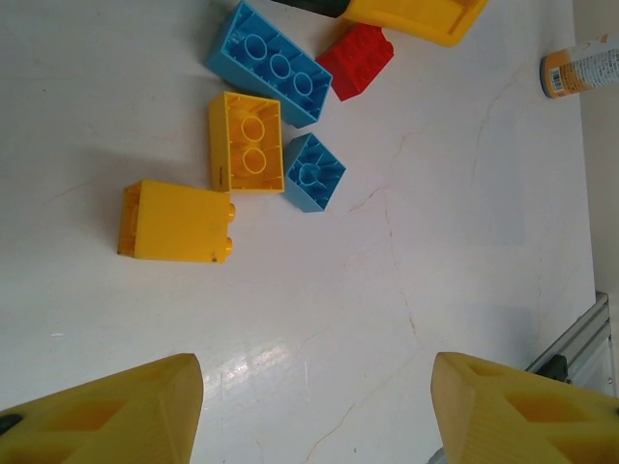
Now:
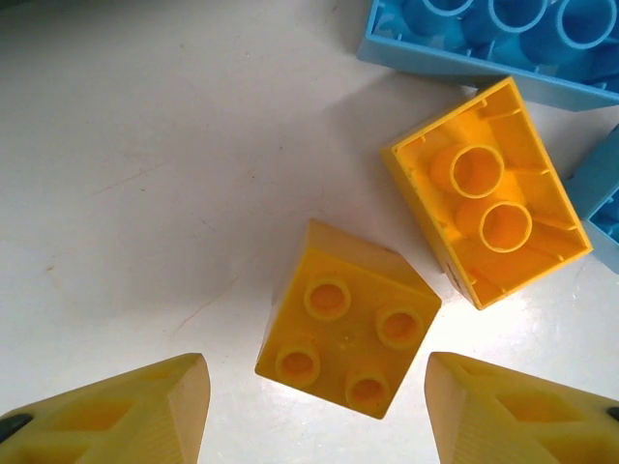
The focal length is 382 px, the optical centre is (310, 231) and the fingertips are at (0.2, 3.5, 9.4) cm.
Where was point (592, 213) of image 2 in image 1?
[287, 172]
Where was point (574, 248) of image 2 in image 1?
[277, 186]
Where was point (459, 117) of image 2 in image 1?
[253, 104]
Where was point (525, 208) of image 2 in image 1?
[265, 157]
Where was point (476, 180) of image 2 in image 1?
[251, 133]
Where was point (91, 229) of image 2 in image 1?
out of view
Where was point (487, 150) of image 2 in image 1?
[259, 122]
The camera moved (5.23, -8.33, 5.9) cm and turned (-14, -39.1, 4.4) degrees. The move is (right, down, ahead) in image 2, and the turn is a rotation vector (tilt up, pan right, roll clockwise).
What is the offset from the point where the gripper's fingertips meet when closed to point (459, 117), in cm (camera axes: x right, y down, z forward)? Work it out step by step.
Match in image 1: (253, 104)
Lens distortion: small
Without the rotation = (253, 104) rotated by (14, 39.1, -4.4) degrees = (531, -50)
Parallax in y = -50 − 117 = -167 px
Pixels from centre = -50 − 231 = -281 px
Depth = (focal length × move down − pixels from centre × move ahead) ÷ parallax = (382 × (-8.33) − (-281) × 5.9) ÷ (-167) = (-3182.06 − (-1657.9)) ÷ (-167) = -1524.16 ÷ (-167) = 9.1 cm
Right of the camera = (x − centre x) × depth ÷ focal length = (459 − 310) × 9.1 ÷ 382 = 3.5 cm
Down from the camera = (y − centre y) × depth ÷ focal length = (117 − 231) × 9.1 ÷ 382 = -2.7 cm
From the fingertips = (right, down, depth) − fingertips = (3.5, -2.7, 9.1) − (0.2, 3.5, 9.4) = (3.3, -6.2, -0.3) cm
If I closed now, would that point be between the fingertips? no
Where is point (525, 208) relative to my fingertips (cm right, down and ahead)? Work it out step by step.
Match in image 1: (265, 157)
Lens distortion: small
Without the rotation = (265, 157) rotated by (14, 39.1, -4.4) degrees = (551, 18)
Parallax in y = 18 − 208 = -190 px
Pixels from centre = 18 − 231 = -213 px
Depth = (focal length × move down − pixels from centre × move ahead) ÷ parallax = (382 × (-8.33) − (-213) × 5.9) ÷ (-190) = (-3182.06 − (-1256.7)) ÷ (-190) = -1925.36 ÷ (-190) = 10.1 cm
Right of the camera = (x − centre x) × depth ÷ focal length = (525 − 310) × 10.1 ÷ 382 = 5.7 cm
Down from the camera = (y − centre y) × depth ÷ focal length = (208 − 231) × 10.1 ÷ 382 = -0.6 cm
From the fingertips = (right, down, depth) − fingertips = (5.7, -0.6, 10.1) − (0.2, 3.5, 9.4) = (5.5, -4.1, 0.7) cm
If I closed now, would that point be between the fingertips? no
